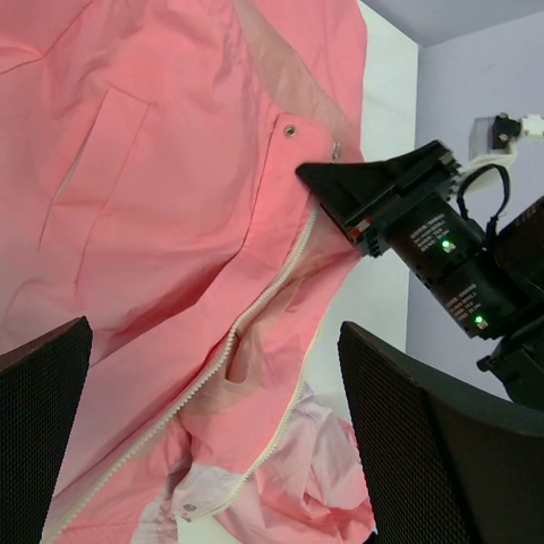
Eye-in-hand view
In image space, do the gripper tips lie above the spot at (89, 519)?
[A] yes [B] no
A
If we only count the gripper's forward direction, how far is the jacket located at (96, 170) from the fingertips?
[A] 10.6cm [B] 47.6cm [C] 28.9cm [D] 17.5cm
D
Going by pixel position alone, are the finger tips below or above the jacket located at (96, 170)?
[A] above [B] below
B
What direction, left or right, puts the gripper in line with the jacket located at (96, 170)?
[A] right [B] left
B
